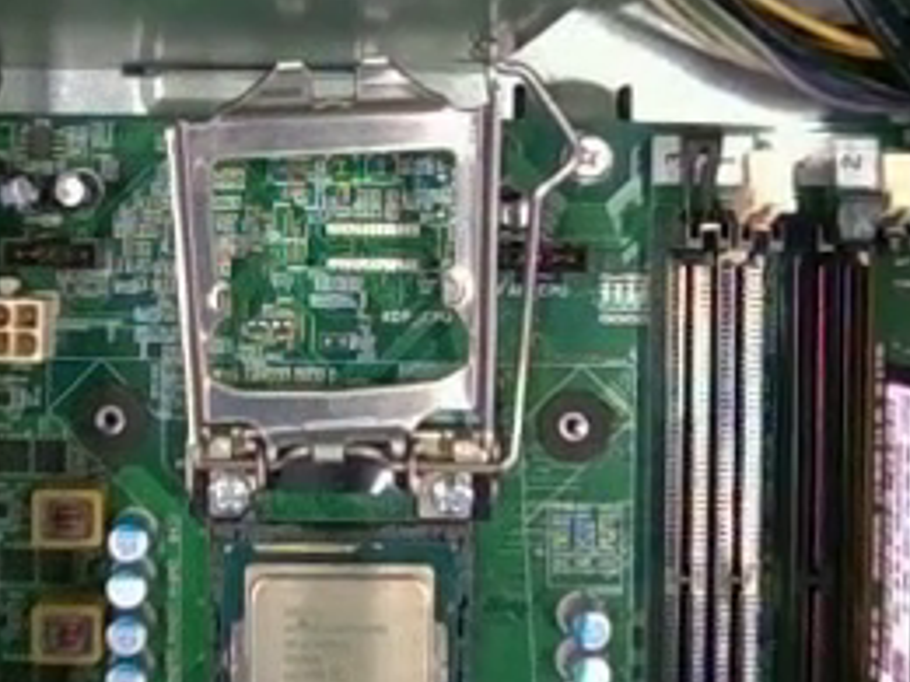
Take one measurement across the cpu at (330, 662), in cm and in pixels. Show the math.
Actual size ≈ 3.4 cm
Edges: (232, 662), (442, 662)
Apparent size = 442 − 232 = 210 px
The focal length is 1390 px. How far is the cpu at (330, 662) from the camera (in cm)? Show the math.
Distance from the camera = focal length × actual size ÷ apparent size = 1390 × 3.4 ÷ 210 = 22.5 cm
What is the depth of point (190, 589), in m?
0.226
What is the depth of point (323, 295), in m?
0.226
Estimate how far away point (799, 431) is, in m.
0.219
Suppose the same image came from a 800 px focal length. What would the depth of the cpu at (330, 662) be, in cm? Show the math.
Distance from the camera = focal length × actual size ÷ apparent size = 800 × 3.4 ÷ 210 = 13.0 cm
